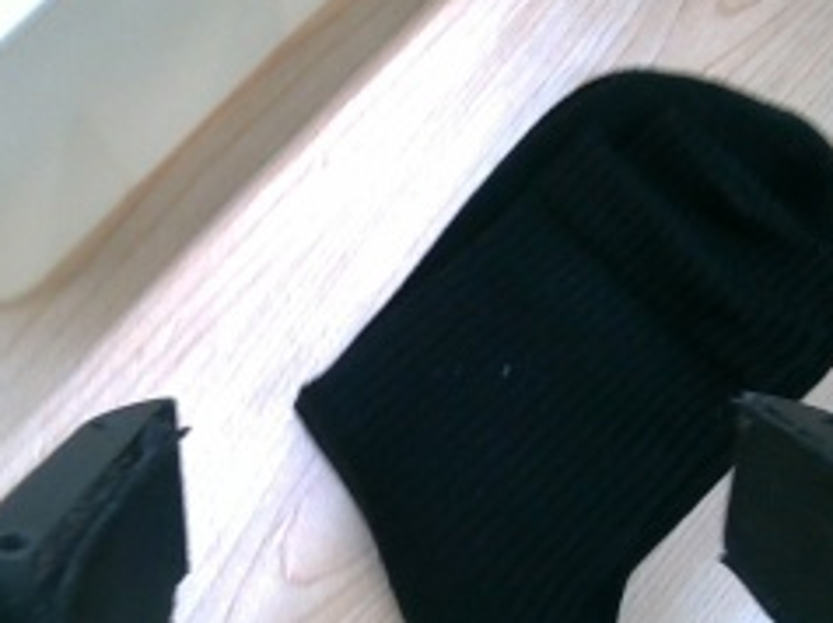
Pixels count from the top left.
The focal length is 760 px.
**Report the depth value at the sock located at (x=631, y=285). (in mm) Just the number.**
187

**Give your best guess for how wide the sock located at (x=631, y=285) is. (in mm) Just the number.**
87

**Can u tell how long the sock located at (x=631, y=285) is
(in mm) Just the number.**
153

